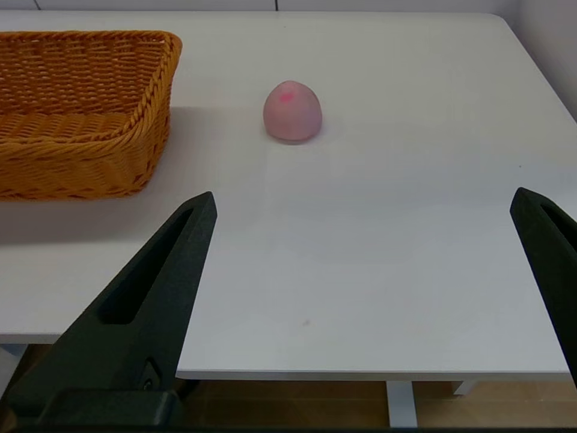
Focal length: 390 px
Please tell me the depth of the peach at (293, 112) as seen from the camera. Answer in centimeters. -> 38.3
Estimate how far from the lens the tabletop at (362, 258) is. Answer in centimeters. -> 30.9
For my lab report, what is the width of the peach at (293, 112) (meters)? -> 0.060
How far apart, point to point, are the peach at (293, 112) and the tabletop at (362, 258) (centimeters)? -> 16.7
